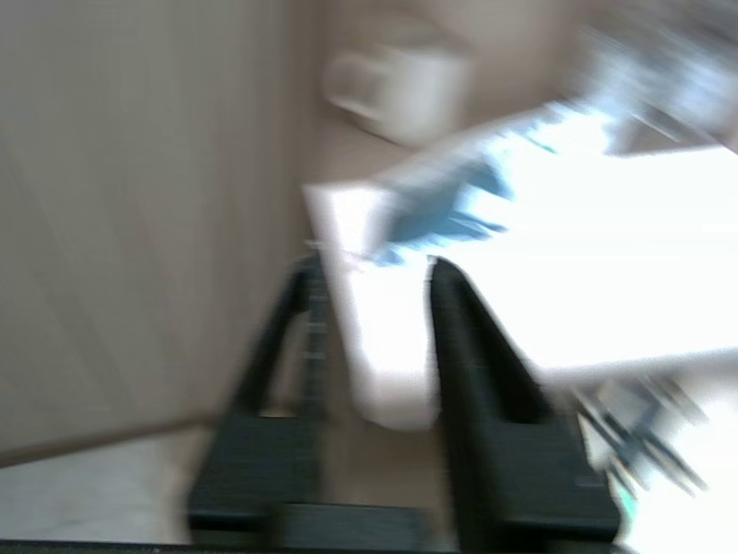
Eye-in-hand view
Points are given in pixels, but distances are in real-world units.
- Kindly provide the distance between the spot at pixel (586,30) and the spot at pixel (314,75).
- 309 mm.
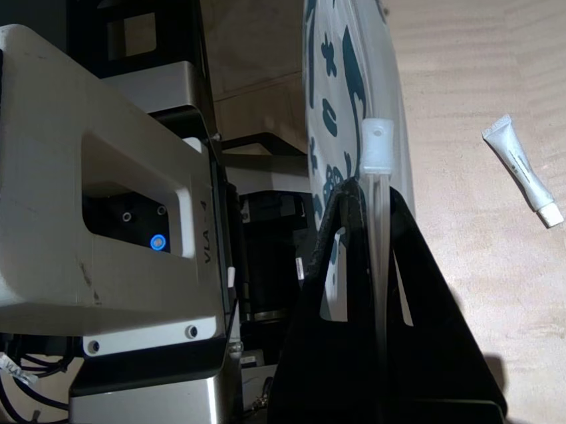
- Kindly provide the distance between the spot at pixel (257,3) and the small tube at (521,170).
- 1223 mm.
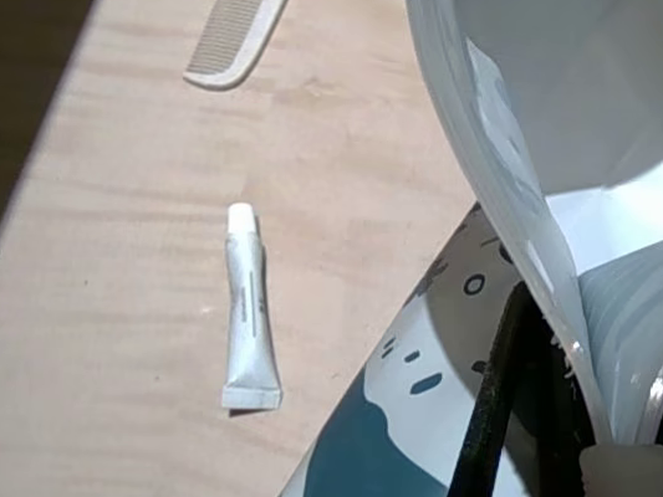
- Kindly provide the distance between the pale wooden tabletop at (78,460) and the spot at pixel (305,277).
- 94 mm.
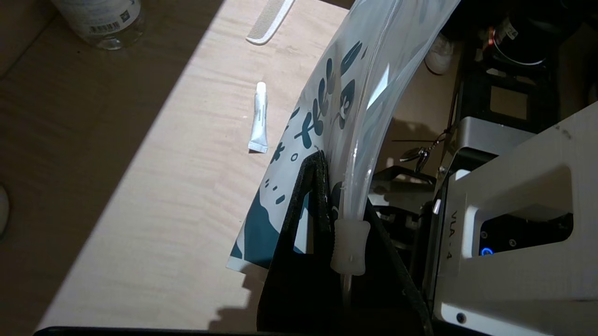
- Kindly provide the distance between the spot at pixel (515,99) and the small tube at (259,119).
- 420 mm.
